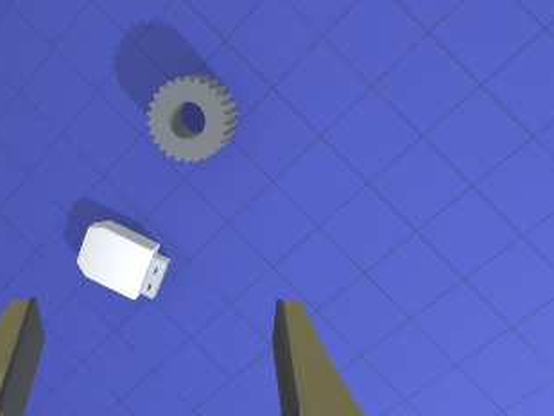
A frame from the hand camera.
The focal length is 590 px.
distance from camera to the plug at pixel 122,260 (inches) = 9.6
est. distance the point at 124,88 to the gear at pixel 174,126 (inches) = 1.2
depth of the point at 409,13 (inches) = 8.5
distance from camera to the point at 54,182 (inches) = 9.8
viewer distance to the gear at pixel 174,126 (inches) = 8.8
